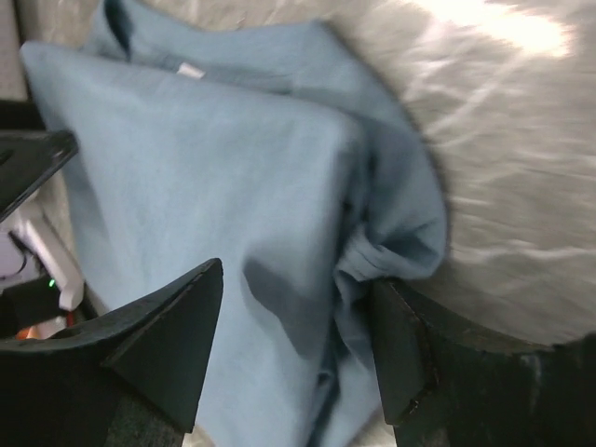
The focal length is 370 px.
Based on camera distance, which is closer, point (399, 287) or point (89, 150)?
point (399, 287)

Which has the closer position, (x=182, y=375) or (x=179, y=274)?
(x=182, y=375)

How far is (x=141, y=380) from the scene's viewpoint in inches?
3.01

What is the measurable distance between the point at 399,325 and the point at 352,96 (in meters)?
0.077

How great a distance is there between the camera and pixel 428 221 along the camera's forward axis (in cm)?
12.1

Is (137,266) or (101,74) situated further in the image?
(137,266)

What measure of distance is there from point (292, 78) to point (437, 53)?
5.5cm

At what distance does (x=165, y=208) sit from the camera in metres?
0.191

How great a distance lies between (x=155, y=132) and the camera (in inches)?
6.88

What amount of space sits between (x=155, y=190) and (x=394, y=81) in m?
0.133

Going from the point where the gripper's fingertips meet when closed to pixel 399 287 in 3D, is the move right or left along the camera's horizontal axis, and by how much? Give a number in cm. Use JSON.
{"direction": "right", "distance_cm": 3.3}

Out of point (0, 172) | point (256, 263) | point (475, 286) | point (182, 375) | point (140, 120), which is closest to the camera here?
point (182, 375)

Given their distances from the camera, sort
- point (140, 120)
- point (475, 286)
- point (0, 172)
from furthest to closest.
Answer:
point (0, 172), point (140, 120), point (475, 286)

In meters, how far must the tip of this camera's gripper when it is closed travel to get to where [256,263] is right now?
0.015

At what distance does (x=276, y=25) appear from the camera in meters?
0.148

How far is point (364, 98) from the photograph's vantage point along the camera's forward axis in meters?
0.123

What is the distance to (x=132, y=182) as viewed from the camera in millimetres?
205

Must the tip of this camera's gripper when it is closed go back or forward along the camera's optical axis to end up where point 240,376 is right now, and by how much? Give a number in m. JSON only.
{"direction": "forward", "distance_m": 0.033}

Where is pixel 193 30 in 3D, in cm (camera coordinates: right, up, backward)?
(-5.7, 9.7, -18.4)

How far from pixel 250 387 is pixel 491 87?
0.162 m

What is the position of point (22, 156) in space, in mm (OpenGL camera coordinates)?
(-174, 40, -223)

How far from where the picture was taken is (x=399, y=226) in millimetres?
124

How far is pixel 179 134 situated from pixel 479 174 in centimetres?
12.4

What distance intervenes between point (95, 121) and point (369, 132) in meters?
0.170

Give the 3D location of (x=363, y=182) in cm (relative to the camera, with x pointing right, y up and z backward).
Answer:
(1.9, 1.3, -12.3)

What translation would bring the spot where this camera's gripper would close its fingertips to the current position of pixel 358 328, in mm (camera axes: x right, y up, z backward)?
(25, -21, 12)

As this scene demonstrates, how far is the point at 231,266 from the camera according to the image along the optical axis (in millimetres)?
165
